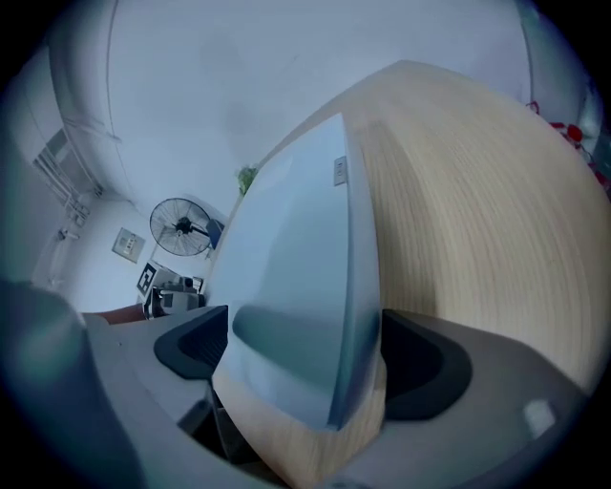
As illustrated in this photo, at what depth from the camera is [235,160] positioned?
0.859 meters

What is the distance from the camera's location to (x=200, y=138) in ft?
2.311

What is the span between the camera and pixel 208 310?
63 millimetres

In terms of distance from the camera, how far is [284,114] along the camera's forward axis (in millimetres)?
553

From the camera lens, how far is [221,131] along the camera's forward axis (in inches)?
25.99

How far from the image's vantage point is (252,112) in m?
0.553

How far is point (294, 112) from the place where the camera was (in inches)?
21.13

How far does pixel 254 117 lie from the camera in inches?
22.94
